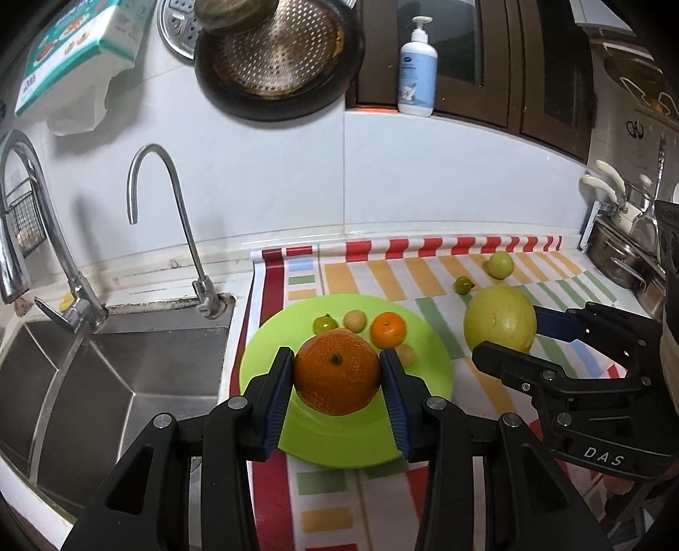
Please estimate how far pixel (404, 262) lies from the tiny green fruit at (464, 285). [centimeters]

11.8 cm

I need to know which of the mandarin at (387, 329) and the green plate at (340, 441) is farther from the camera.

the mandarin

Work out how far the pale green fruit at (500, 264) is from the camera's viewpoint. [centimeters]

38.5 cm

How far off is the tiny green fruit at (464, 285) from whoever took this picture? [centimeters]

36.2 cm

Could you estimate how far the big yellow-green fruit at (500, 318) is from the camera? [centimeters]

12.2 cm

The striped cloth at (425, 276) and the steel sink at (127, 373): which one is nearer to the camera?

the steel sink

